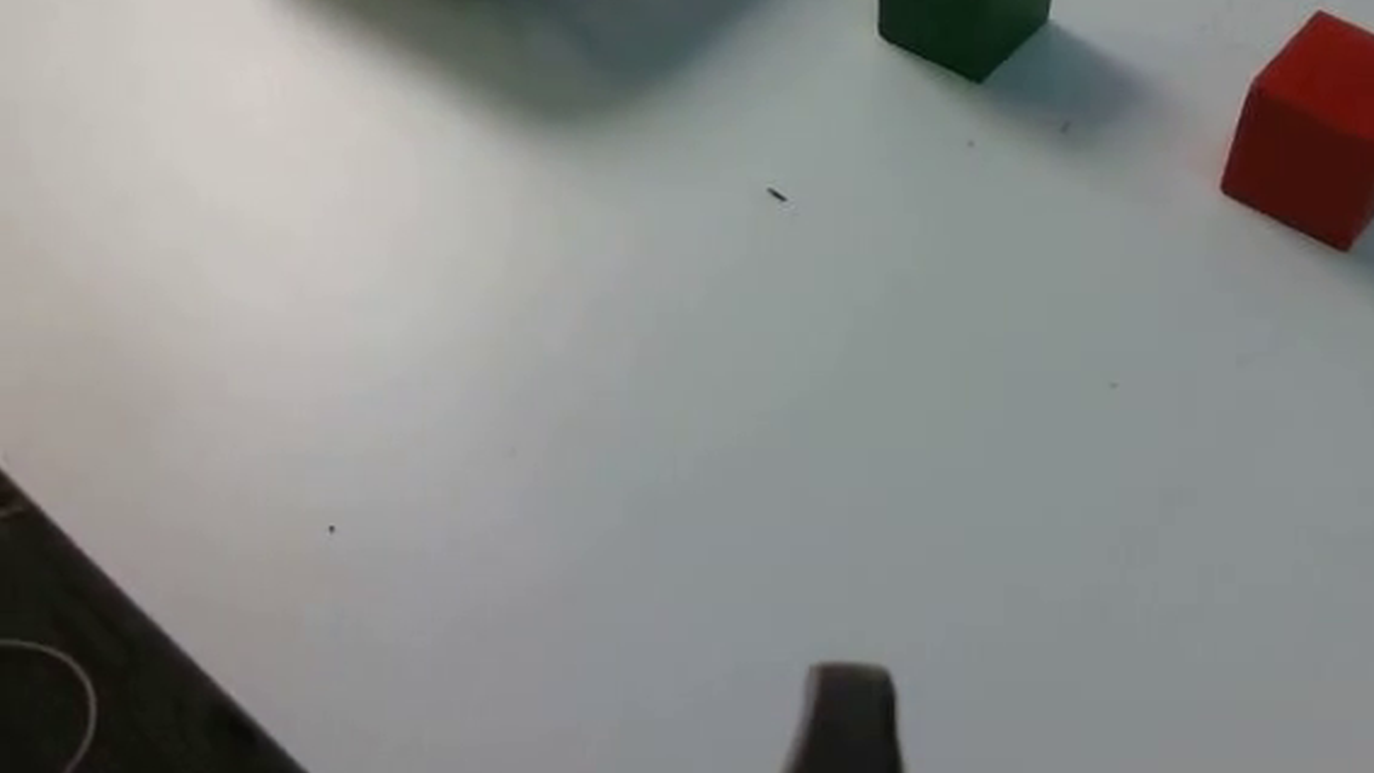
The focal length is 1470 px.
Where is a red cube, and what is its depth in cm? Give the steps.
Pixel: (1334, 124)
Edges: (1287, 223), (1372, 35)
Size in the image = √((1372 - 1287)² + (223 - 35)²) = 206 px
Real size ≈ 6.8 cm
Depth = focal length · real size / size in the image = 1470 · 6.8 / 206 = 48.5 cm
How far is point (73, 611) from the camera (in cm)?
130.8
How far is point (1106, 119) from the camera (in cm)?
56.0
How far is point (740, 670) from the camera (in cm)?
42.4
